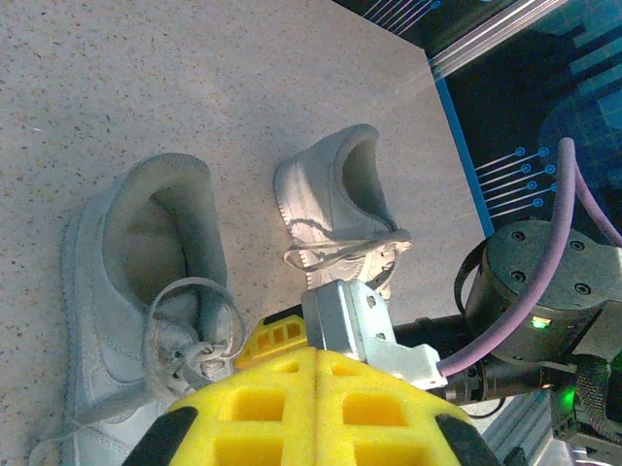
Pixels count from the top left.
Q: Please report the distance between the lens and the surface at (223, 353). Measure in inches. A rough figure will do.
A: 8 inches
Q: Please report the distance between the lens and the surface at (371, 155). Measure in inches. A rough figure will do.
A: 15 inches
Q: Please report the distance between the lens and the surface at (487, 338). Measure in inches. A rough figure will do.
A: 7 inches
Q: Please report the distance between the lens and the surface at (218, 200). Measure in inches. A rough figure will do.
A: 14 inches
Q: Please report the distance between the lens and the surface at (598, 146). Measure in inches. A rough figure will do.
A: 27 inches
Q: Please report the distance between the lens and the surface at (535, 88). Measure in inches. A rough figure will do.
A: 29 inches
